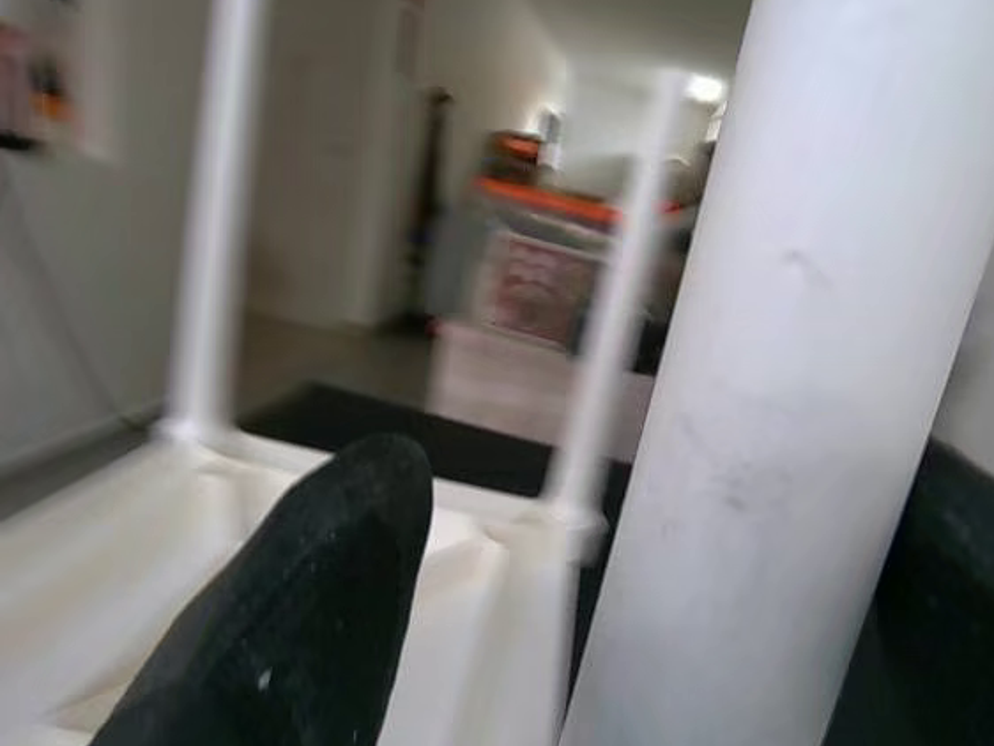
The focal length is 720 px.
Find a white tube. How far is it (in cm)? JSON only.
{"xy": [890, 82], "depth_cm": 6.6}
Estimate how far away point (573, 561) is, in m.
0.543
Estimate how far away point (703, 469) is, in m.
0.076
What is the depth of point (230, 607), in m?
0.061
